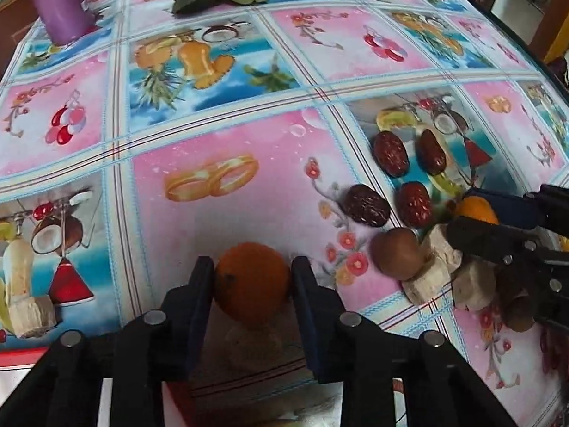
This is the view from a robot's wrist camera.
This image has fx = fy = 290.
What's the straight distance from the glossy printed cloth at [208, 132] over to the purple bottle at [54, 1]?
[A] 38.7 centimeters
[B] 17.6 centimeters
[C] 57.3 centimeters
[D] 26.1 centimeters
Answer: D
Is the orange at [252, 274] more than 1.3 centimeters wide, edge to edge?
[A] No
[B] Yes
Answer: B
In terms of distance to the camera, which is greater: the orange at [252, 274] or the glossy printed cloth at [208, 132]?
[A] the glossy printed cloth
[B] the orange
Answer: A
